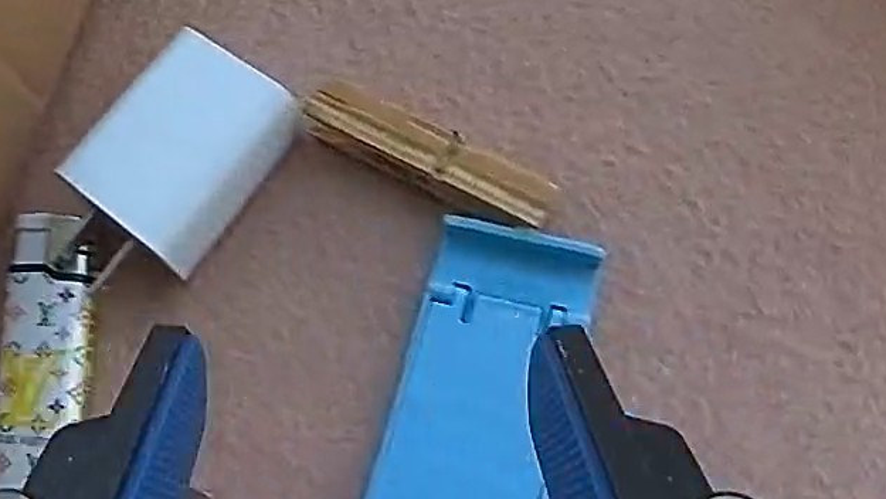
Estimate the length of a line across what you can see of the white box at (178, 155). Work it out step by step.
Physical size ≈ 4.6 cm
Edge pixels: (119, 227), (252, 66)
Apparent size = sqrt((252 - 119)^2 + (227 - 66)^2) = 209 px
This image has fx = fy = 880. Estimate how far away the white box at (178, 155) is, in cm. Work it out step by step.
Depth = focal length * physical size / apparent size = 880 * 4.6 / 209 = 19.4 cm
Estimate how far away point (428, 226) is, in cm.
19.5
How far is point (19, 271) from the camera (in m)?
0.19
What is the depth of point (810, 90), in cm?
19.8
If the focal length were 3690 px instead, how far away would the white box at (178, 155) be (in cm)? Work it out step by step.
Depth = focal length * physical size / apparent size = 3690 * 4.6 / 209 = 81.2 cm
